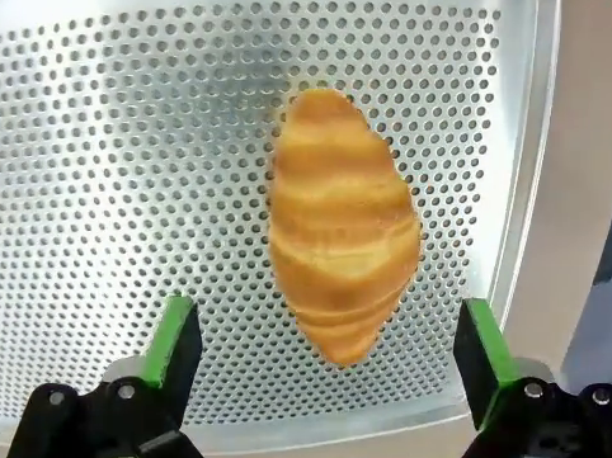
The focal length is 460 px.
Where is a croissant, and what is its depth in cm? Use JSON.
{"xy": [342, 222], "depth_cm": 18.0}
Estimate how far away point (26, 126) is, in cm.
18.4
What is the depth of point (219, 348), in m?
0.252
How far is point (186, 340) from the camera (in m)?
0.121
